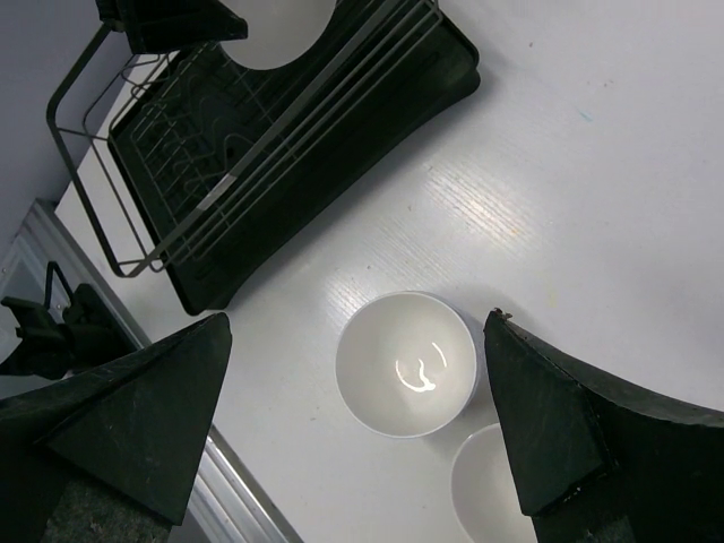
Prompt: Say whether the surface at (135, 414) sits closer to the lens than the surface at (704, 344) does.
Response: yes

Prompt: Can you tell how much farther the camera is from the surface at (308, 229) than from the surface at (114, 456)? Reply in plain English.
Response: The surface at (308, 229) is farther from the camera than the surface at (114, 456) by 42.8 cm.

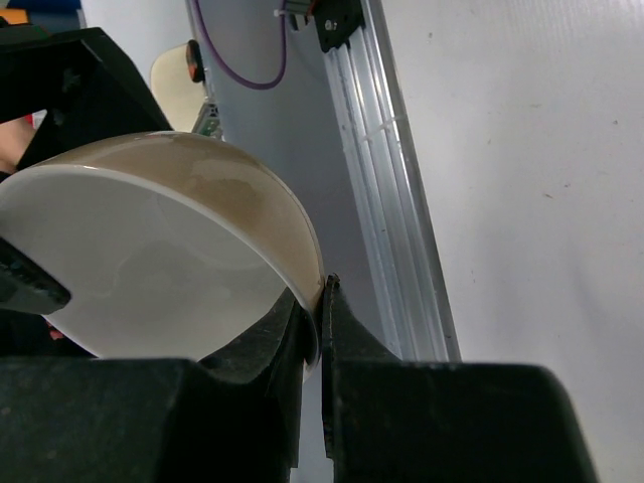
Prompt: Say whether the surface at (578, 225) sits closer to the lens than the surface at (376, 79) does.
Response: yes

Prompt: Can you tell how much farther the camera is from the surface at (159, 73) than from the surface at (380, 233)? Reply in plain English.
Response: The surface at (159, 73) is farther from the camera than the surface at (380, 233) by 109.1 cm.

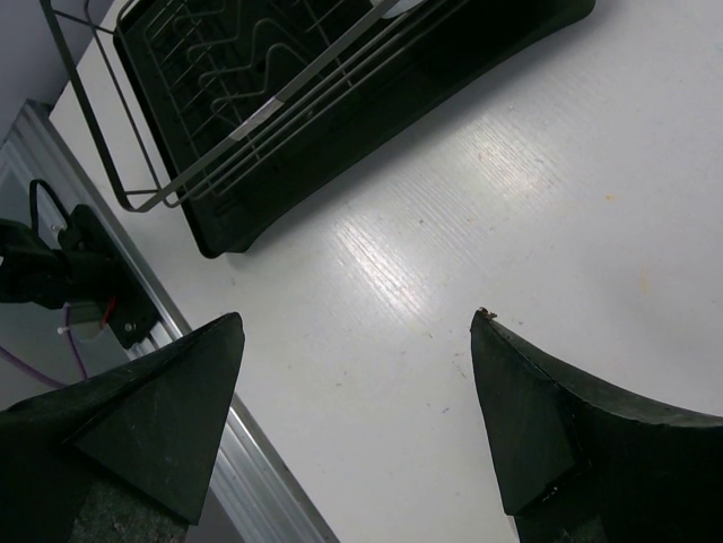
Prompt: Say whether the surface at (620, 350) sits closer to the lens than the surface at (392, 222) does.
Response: yes

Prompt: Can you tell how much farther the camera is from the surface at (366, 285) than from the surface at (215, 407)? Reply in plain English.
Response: The surface at (366, 285) is farther from the camera than the surface at (215, 407) by 30.5 cm.

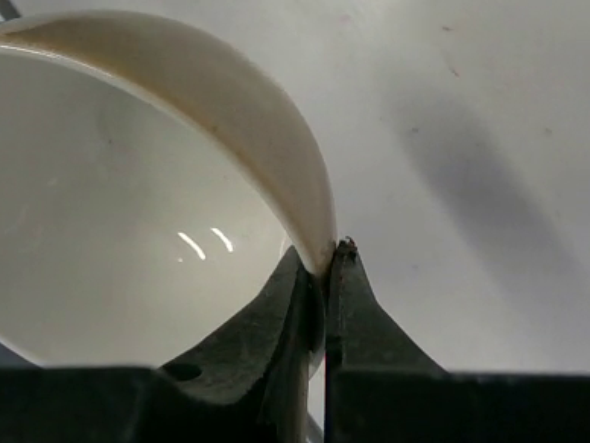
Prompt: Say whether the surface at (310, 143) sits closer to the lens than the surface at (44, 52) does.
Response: no

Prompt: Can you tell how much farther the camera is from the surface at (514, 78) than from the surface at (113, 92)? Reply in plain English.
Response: The surface at (514, 78) is farther from the camera than the surface at (113, 92) by 7.4 cm.

